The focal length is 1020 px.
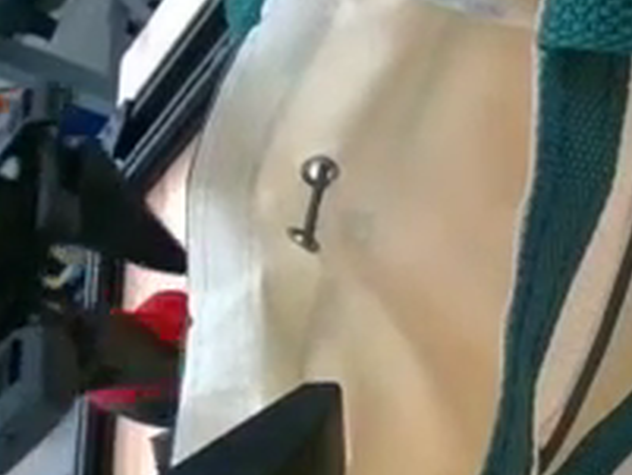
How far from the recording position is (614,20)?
144 millimetres

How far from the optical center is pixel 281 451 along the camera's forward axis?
8.8 centimetres

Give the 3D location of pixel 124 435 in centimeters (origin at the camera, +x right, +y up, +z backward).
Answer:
(-11.6, -12.4, -65.8)

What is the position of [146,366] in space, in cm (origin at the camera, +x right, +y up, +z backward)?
(-6.7, -5.3, -42.8)

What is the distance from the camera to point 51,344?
1.251 ft

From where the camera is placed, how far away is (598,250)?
0.511 feet

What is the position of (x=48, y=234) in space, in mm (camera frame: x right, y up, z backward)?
(-103, 1, -423)

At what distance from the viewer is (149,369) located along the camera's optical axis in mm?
430

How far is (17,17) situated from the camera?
3312 millimetres

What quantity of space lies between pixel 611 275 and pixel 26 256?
0.298 meters

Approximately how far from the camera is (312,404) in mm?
100

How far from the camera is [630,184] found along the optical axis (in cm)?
15.8

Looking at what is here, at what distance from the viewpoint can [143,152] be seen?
0.735 m
